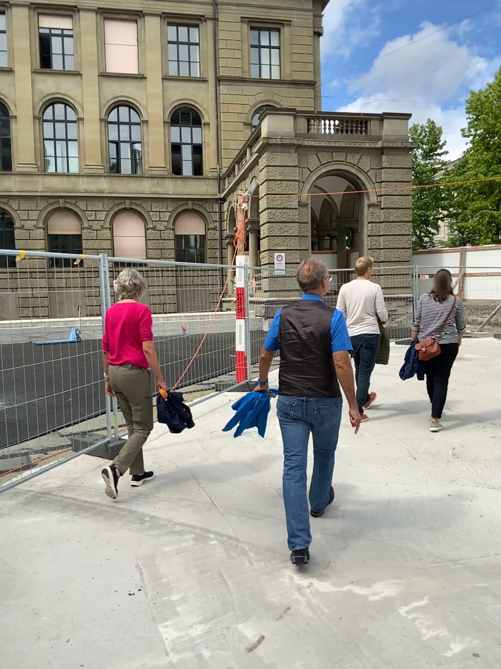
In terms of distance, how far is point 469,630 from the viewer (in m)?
2.45

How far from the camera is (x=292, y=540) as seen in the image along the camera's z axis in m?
3.06

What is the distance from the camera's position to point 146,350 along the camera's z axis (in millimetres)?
4383

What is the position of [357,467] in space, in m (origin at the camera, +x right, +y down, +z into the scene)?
(0.89, 1.14, 4.68)

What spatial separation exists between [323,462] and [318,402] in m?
0.63

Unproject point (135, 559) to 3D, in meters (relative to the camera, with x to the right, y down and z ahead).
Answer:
(-0.68, 1.33, 3.26)

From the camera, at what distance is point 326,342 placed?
10.5 feet

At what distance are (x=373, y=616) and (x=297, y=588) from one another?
0.43 meters

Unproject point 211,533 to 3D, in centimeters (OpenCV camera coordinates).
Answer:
(-26, 128, 356)

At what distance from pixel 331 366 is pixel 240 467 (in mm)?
1958

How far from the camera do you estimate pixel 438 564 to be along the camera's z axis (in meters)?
3.03

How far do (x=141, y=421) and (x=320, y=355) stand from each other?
1.85 m

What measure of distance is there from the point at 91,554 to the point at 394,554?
1.79 m

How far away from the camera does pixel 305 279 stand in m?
3.25

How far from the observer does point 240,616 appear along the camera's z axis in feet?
8.66

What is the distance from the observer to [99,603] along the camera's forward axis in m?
2.82

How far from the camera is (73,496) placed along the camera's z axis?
439 cm
